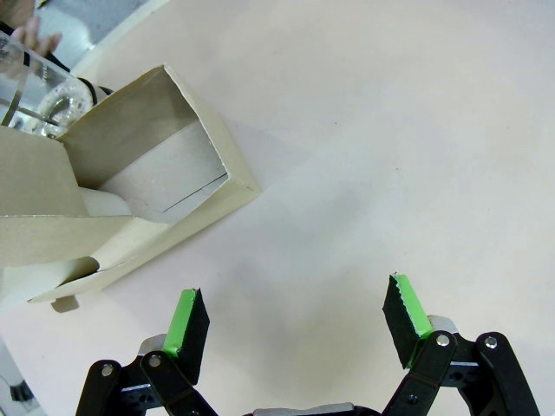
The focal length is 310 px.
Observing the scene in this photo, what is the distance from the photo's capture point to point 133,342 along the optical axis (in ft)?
0.831

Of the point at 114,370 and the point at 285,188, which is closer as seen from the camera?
the point at 114,370

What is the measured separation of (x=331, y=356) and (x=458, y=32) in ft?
1.033

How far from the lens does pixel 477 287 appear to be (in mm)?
216

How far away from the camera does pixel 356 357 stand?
0.742 feet

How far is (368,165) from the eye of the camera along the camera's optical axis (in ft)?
0.773

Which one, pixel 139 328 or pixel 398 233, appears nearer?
pixel 398 233

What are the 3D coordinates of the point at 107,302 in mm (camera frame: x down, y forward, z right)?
(86, 260, -161)

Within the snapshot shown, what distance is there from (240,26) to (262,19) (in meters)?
0.021

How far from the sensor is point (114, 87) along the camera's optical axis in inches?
10.81

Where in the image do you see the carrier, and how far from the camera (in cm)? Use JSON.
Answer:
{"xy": [148, 173], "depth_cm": 26.1}

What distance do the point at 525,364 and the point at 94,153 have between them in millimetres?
418

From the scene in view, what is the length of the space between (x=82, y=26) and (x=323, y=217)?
199.2 cm

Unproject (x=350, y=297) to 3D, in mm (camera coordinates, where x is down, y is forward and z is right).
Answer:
(65, 231, 56)

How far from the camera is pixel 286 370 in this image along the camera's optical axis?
0.233m

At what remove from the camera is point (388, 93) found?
237 mm

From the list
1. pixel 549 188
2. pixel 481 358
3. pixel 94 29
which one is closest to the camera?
pixel 481 358

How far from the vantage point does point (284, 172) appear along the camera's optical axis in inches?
9.62

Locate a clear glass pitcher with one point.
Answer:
(39,96)
